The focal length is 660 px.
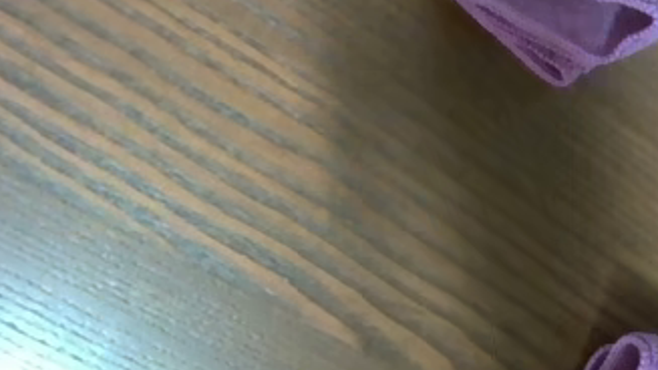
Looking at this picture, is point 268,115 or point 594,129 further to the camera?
point 594,129

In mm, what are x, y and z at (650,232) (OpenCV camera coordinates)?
(148, 22, 281)

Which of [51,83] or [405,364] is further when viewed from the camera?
[405,364]

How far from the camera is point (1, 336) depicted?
0.24 metres

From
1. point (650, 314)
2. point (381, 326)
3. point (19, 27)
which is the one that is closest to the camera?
point (19, 27)

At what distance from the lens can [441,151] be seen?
264mm

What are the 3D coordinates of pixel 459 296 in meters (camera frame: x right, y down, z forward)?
(0.055, 0.046, 0.266)

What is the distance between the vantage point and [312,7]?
0.26 m

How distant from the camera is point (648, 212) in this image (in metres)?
0.28

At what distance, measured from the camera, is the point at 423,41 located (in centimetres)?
26.3

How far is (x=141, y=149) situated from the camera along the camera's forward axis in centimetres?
24.6

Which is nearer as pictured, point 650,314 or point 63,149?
point 63,149

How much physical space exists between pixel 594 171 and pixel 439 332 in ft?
0.32

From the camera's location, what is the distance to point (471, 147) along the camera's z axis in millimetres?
266

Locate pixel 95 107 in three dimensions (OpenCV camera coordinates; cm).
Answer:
(-7.9, -2.7, 24.3)

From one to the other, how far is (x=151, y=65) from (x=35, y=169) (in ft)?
0.17

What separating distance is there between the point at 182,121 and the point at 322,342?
0.323ft

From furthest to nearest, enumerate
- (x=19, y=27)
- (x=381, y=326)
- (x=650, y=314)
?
(x=650, y=314) > (x=381, y=326) > (x=19, y=27)

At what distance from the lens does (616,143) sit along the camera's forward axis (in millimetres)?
278

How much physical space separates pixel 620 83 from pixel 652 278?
0.09 m

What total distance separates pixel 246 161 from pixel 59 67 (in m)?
0.07

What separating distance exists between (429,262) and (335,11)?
4.17 inches

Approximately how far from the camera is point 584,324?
27.6 centimetres
